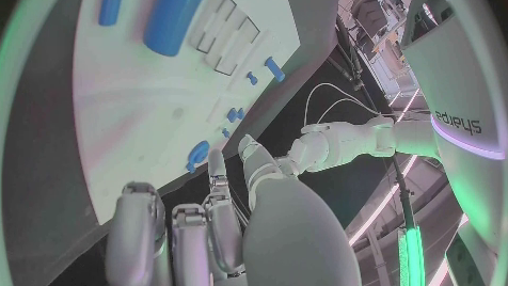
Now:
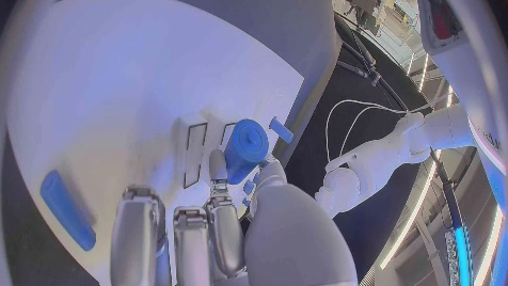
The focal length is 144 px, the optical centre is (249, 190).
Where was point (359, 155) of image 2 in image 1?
[332, 128]
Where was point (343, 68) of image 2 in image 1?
[332, 65]
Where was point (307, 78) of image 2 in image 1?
[302, 49]
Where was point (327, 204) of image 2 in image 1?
[298, 155]
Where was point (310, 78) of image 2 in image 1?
[304, 50]
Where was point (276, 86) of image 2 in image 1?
[281, 32]
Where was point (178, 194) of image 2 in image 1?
[190, 58]
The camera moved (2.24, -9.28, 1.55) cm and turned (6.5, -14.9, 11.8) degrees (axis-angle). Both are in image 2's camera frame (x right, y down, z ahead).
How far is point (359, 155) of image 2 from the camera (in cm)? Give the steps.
Match in image 1: (332, 128)
Lens distortion: too large to triangulate
Depth by eye ≈ 29.0 cm
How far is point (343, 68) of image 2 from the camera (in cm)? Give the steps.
Match in image 1: (332, 65)
Lens distortion: too large to triangulate
Depth by eye ≈ 49.1 cm
